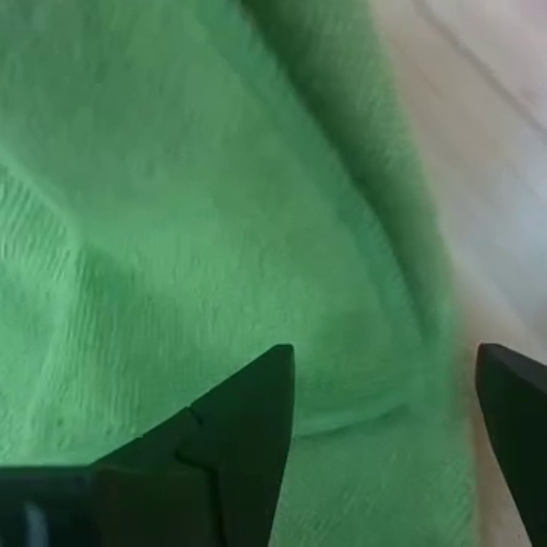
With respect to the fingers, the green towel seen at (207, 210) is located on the left.
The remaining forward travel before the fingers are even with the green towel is 4 centimeters.
